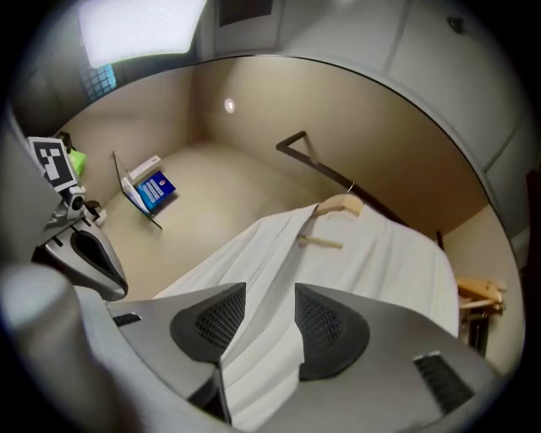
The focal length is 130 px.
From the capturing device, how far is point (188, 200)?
566 millimetres

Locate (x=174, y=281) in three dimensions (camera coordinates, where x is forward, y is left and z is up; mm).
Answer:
(377, 359, -233)

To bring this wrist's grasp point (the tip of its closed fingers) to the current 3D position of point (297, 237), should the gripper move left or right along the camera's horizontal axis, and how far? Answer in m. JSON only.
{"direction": "right", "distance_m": 0.066}

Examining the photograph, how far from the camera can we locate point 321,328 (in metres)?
0.066

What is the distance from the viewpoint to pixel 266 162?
75.1 centimetres

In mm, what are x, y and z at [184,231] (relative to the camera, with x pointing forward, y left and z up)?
(485, 373, -55)

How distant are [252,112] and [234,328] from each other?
80.1cm

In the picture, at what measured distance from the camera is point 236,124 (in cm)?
66.6

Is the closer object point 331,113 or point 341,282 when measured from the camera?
point 341,282

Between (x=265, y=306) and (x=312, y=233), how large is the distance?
0.611 ft

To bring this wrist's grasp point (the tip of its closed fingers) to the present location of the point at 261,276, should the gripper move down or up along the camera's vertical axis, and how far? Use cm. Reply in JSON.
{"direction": "down", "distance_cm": 5.8}

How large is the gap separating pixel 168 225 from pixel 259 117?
2.247ft

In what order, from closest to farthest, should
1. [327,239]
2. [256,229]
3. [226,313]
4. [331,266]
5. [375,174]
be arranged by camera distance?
[226,313], [331,266], [327,239], [256,229], [375,174]

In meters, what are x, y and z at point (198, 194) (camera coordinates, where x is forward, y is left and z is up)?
(0.595, 0.376, 0.124)

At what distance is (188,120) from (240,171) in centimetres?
62.1

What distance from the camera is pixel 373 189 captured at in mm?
466

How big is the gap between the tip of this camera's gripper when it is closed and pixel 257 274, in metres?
0.143

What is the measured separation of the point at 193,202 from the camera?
0.566 m

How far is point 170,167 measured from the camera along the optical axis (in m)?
0.678

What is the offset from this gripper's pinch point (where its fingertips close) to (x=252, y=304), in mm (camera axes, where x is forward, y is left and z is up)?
(84, 26, -92)

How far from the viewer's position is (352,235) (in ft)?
0.738

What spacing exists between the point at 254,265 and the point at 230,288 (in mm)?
168

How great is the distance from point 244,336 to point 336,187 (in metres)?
0.652

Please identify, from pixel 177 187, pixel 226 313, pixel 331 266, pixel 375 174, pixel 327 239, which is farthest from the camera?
pixel 177 187

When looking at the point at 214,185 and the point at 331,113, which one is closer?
the point at 331,113

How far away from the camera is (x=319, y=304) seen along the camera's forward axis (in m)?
0.070
